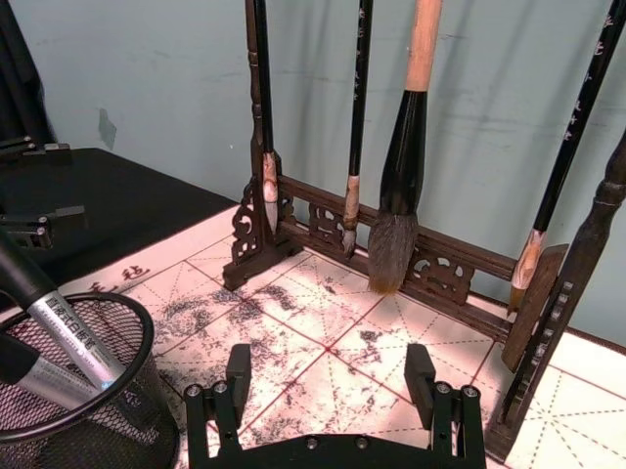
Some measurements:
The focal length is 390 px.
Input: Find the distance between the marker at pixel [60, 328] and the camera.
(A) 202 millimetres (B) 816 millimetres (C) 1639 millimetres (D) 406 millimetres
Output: A
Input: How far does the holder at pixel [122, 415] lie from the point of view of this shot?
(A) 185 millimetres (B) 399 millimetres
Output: A
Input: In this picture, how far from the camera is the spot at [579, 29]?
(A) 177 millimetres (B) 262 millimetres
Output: B
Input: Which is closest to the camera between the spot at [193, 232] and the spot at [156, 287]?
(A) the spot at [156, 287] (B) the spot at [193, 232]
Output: A
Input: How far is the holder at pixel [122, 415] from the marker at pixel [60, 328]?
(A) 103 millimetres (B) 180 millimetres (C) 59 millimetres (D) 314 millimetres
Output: C
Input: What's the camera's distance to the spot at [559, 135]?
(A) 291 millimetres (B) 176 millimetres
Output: A
